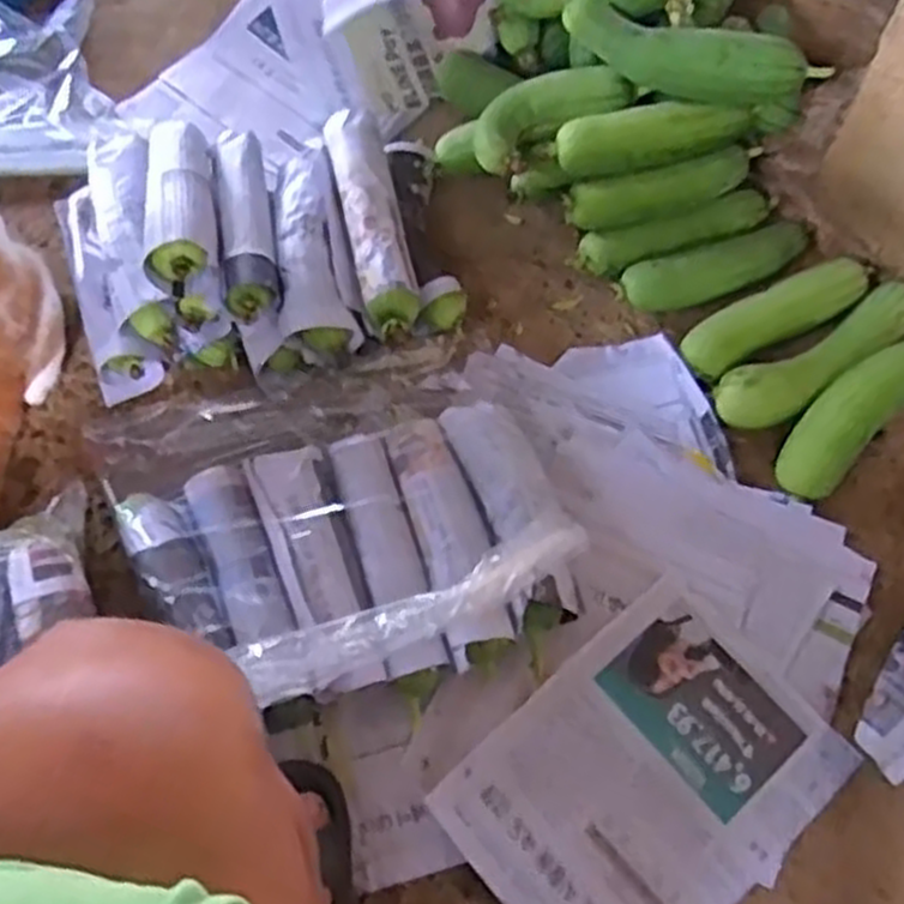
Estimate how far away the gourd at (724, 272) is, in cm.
89.3
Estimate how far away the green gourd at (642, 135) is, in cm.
84.2
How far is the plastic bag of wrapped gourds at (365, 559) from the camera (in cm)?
76.9
